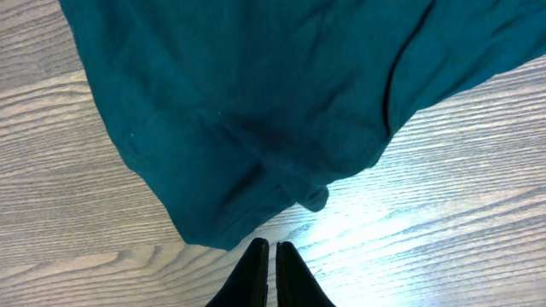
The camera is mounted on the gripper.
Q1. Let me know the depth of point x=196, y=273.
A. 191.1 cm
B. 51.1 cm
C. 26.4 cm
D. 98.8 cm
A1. C

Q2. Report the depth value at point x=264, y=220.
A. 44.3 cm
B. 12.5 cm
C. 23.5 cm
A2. C

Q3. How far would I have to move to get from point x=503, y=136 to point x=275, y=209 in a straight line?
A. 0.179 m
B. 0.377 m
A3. A

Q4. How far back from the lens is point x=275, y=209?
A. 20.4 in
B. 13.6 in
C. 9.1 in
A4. C

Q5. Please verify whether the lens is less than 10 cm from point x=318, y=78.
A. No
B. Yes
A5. A

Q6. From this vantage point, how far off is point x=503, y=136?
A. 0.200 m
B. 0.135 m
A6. A

